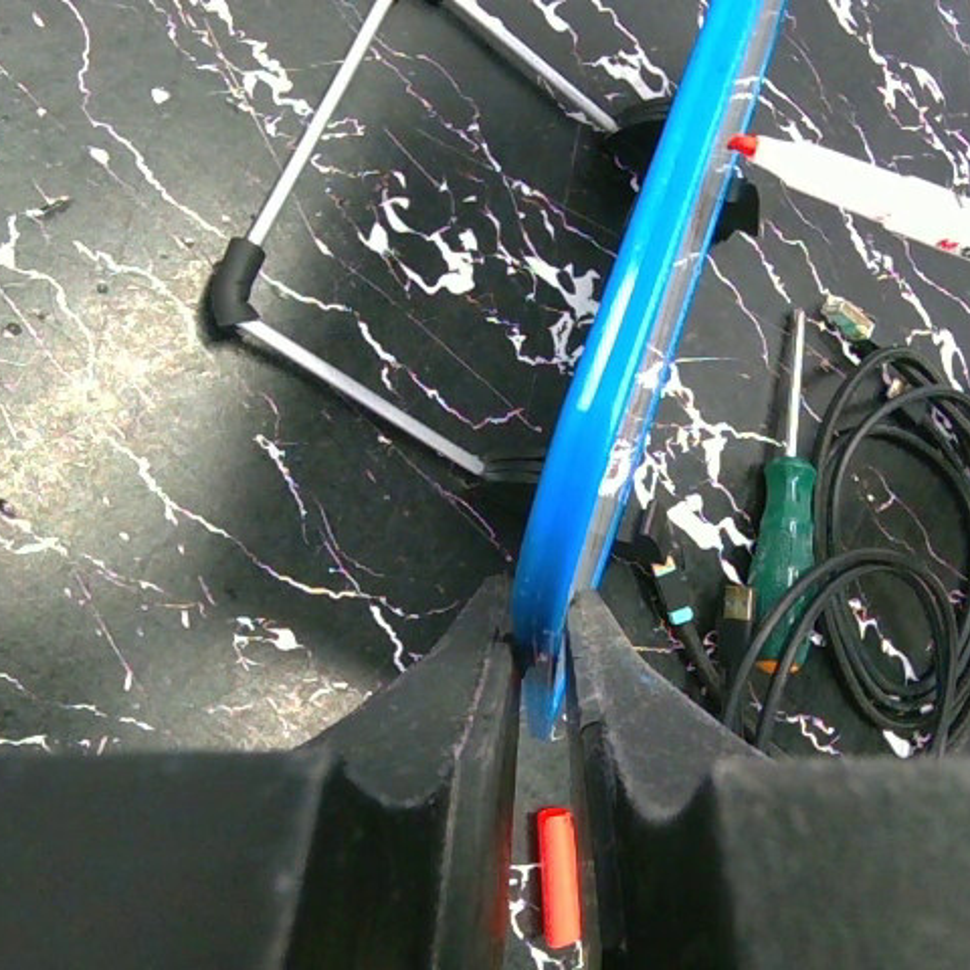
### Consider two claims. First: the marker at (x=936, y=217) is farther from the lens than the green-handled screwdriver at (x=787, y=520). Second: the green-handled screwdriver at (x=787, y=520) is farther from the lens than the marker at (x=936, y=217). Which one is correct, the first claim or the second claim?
the second claim

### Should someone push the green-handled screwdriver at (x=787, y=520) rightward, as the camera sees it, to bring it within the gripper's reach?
no

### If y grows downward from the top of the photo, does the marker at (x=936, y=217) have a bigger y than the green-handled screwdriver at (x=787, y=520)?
no

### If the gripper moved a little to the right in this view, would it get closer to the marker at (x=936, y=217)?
yes

